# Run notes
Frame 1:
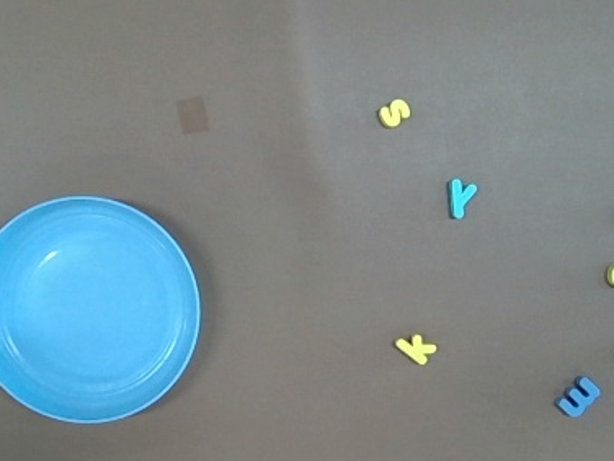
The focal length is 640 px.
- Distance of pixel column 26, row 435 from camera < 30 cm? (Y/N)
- N
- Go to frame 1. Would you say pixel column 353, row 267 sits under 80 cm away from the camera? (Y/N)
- Y
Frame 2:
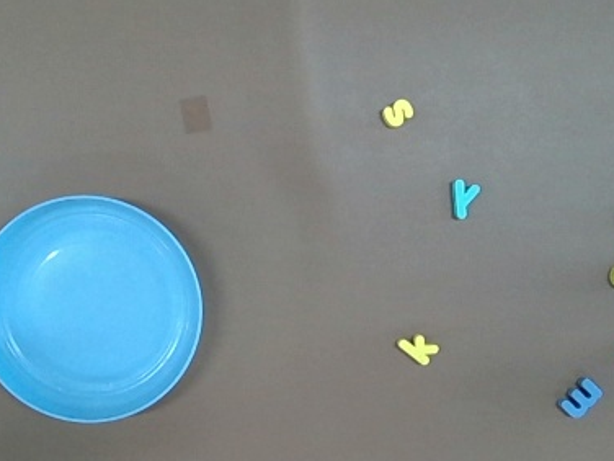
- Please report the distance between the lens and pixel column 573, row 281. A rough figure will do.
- Approx. 61 cm
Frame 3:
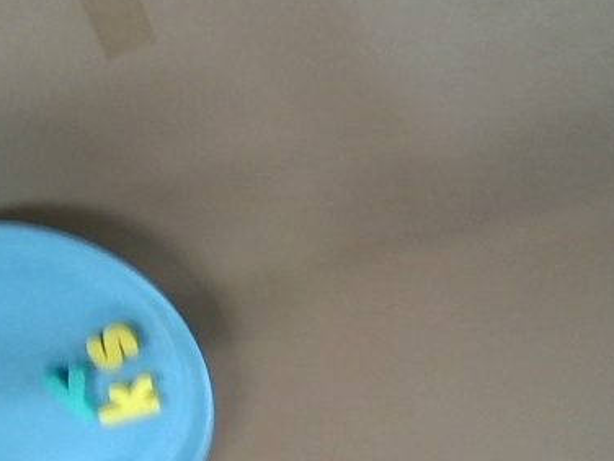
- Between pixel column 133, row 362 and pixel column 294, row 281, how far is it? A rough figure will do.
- Approx. 10 cm
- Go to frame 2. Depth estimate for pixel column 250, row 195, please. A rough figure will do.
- Approx. 57 cm
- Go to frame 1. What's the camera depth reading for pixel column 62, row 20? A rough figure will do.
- Approx. 54 cm
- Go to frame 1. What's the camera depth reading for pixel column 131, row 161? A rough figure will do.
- Approx. 55 cm
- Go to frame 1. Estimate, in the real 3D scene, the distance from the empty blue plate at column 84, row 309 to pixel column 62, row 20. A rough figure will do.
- Approx. 25 cm
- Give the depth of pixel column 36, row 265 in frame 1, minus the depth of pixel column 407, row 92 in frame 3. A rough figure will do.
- 24 cm
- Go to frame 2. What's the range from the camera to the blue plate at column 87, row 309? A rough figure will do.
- Approx. 55 cm
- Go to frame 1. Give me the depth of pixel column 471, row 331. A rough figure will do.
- Approx. 60 cm
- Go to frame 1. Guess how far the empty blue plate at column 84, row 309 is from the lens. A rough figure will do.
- Approx. 55 cm
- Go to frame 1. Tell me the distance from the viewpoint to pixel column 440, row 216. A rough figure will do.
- Approx. 59 cm
